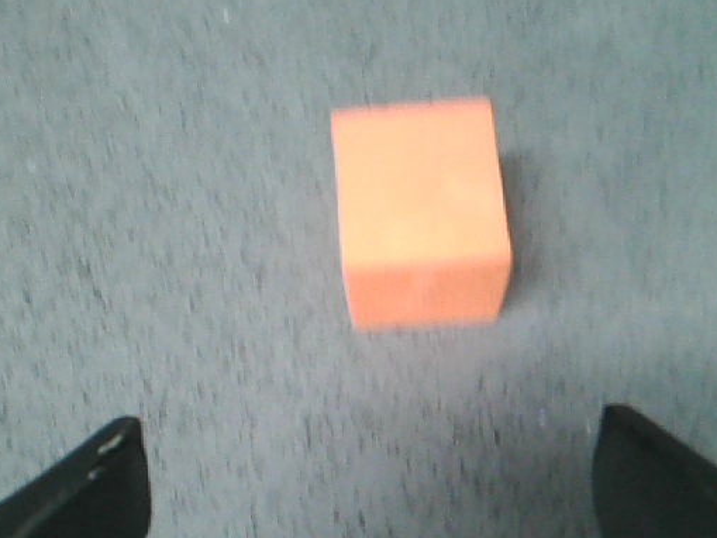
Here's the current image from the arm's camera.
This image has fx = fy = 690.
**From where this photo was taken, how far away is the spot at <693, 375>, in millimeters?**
Roughly 271 mm.

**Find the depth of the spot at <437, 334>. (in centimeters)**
The depth is 28.4 cm.

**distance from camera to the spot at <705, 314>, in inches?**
The depth is 11.1 in.

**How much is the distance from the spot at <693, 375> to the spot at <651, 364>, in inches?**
About 0.6 in apart.

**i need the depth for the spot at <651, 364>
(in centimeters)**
The camera is 27.4 cm from the spot at <651, 364>.

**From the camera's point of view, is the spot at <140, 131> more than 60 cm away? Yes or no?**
No

